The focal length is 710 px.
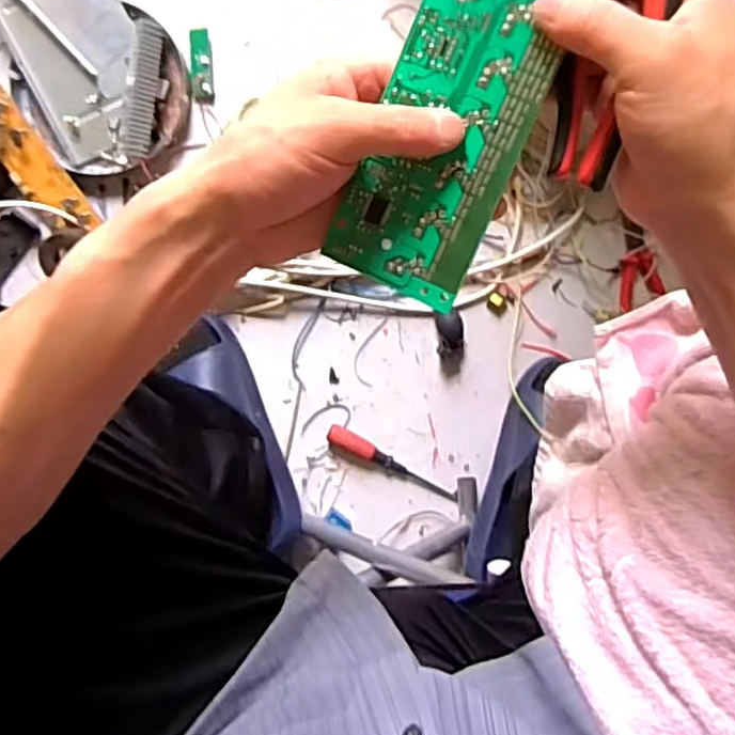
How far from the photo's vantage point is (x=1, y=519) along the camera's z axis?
335 mm

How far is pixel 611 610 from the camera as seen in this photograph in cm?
42.5

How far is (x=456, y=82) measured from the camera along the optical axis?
30.4cm

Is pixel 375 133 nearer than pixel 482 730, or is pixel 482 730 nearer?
pixel 375 133

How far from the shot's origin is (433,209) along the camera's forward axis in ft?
1.06

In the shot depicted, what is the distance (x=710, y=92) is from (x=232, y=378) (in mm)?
627

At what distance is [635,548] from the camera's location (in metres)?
0.42

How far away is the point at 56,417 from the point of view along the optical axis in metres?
0.33

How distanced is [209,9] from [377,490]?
0.59 m

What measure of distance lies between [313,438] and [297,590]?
0.36m

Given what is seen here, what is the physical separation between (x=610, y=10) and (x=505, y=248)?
1.787 feet

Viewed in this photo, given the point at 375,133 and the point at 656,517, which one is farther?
the point at 656,517

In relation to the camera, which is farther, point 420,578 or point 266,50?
point 266,50

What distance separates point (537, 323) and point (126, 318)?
587 mm

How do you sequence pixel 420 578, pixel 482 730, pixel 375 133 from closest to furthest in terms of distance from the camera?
pixel 375 133 < pixel 482 730 < pixel 420 578

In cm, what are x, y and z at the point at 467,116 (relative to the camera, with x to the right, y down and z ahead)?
(4.6, -11.6, 30.6)

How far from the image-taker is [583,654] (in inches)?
17.01

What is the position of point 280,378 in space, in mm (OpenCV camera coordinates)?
(-99, 5, 836)

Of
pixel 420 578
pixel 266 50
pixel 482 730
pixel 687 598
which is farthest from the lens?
pixel 266 50

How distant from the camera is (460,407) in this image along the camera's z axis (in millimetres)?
837

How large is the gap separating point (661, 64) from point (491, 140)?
0.261ft

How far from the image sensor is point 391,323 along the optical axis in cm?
82.7

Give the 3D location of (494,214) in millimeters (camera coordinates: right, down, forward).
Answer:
(59, -72, 316)
